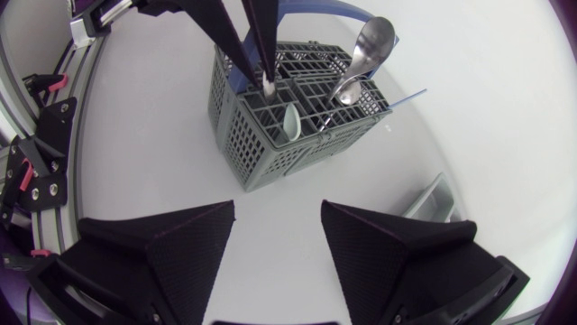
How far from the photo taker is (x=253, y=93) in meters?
0.178

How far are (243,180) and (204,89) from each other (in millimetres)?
176

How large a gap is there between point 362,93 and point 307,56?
0.089 meters

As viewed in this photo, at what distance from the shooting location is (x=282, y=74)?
8.72 inches

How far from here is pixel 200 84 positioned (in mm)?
318

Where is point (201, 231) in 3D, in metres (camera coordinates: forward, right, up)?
(0.074, -0.032, -0.032)

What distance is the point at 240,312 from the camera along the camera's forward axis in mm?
180

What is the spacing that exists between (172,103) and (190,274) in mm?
283

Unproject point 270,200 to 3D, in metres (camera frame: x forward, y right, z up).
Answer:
(0.266, -0.012, -0.064)

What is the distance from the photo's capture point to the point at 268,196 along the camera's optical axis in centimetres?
26.8

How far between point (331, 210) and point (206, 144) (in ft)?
0.710

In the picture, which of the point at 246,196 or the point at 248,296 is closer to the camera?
the point at 248,296

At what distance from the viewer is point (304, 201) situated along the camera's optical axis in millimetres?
283

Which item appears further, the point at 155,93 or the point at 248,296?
the point at 155,93

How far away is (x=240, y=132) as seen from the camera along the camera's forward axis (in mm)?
198

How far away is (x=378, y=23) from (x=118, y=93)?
37.7 centimetres

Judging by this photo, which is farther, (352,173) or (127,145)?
(352,173)

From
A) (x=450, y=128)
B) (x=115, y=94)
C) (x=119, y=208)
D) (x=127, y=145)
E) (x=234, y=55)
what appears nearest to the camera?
(x=234, y=55)

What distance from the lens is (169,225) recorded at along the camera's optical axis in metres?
0.058

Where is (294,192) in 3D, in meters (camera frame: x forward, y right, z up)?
(0.284, 0.020, -0.057)

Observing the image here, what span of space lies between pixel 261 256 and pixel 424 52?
2.531 feet

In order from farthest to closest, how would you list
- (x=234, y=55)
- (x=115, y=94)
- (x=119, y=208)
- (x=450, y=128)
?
(x=450, y=128) > (x=115, y=94) > (x=119, y=208) > (x=234, y=55)

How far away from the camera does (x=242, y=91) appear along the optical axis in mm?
176
